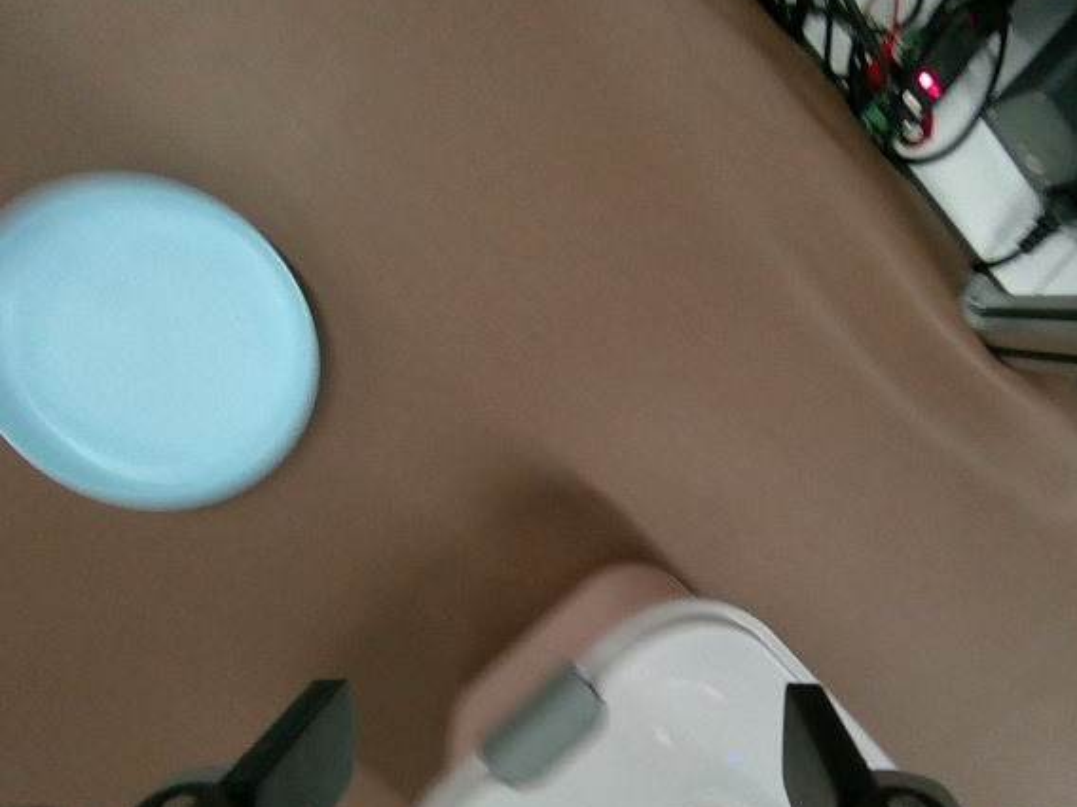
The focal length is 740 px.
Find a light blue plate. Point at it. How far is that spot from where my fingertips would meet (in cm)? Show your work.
Where the fingertips would meet: pixel (566, 723), depth ~ 16.4 cm
Light blue plate: pixel (162, 353), depth ~ 43.3 cm
Forward = object depth - fingertip depth = 43.3 - 16.4 = 26.9 cm
Right of the fingertips ~ -25.7 cm
Down from the fingertips ~ -11.7 cm
Straight-line distance = sqrt(forward**2 + right**2 + down**2) = sqrt(26.9**2 + (-25.7)**2 + (-11.7)**2) = 39.0 cm
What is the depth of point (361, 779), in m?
0.516
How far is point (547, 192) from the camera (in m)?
0.467
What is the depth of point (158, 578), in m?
0.461
